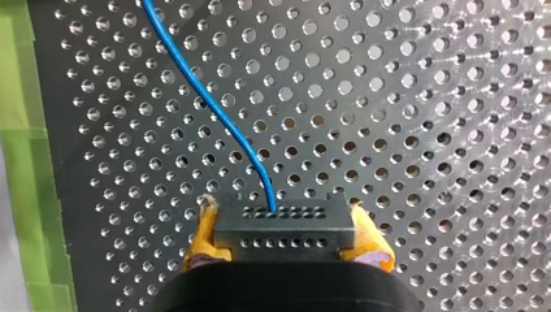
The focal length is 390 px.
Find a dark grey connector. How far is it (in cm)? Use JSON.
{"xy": [286, 230], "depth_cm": 12.3}
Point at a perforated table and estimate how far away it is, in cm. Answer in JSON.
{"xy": [421, 130], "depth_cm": 25.9}
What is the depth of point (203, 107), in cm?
27.8
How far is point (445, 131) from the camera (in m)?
0.258
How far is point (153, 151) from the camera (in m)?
0.286
